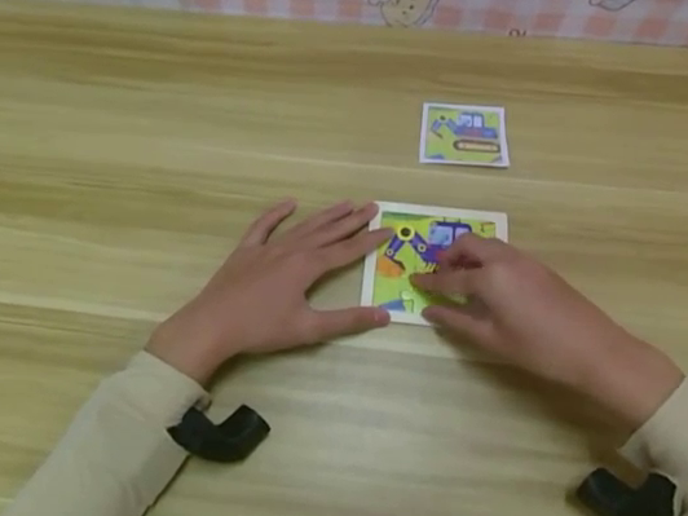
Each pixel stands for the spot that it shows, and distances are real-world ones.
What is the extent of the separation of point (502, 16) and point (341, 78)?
0.545 ft

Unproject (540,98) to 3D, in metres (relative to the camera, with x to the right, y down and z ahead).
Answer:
(0.177, -0.160, 0.578)

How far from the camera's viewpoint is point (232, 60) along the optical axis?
601 mm

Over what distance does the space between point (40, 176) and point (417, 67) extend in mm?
357

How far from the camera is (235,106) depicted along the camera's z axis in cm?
57.5

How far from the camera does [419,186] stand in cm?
54.0

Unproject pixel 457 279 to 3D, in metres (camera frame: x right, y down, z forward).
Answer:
(0.077, 0.016, 0.448)

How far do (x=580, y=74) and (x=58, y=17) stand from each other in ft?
1.684

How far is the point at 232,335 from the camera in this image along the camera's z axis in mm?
431

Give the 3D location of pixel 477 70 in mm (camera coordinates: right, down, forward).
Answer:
(125, -195, 592)

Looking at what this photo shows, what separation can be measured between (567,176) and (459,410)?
233 mm

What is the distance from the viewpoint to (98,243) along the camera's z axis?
20.12 inches

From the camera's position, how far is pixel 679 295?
50.7cm

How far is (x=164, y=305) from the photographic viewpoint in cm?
48.9

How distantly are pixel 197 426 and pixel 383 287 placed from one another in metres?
0.175

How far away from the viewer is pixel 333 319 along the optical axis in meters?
0.466

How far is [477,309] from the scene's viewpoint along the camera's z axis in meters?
0.448

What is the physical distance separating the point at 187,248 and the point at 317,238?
105 millimetres
